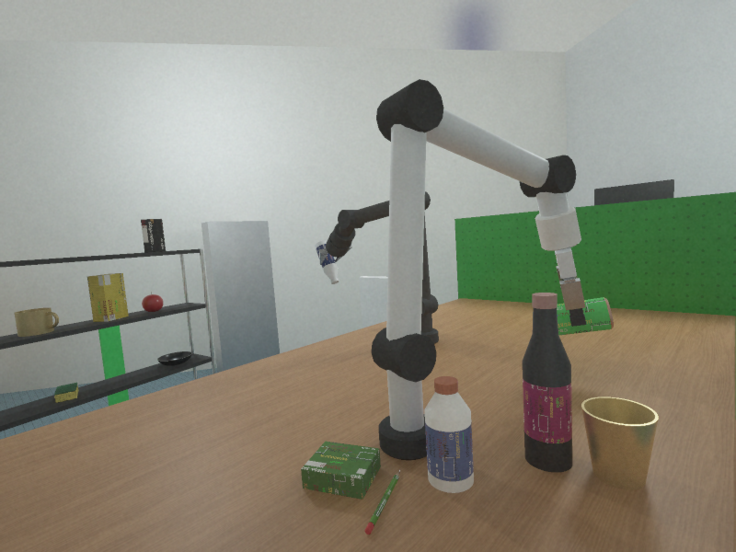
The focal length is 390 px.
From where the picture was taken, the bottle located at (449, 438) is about 470 millimetres away.
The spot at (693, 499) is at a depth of 439 millimetres.
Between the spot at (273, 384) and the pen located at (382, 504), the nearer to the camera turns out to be the pen located at (382, 504).
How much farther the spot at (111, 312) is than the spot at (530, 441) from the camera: 871 millimetres.
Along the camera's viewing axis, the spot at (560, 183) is 697 millimetres out.
